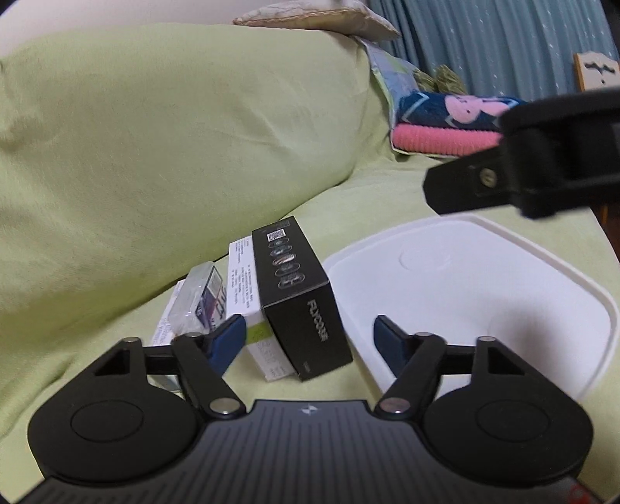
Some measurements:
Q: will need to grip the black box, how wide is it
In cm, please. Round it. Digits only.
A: 4
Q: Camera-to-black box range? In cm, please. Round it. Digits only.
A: 17
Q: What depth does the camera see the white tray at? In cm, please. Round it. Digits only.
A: 25
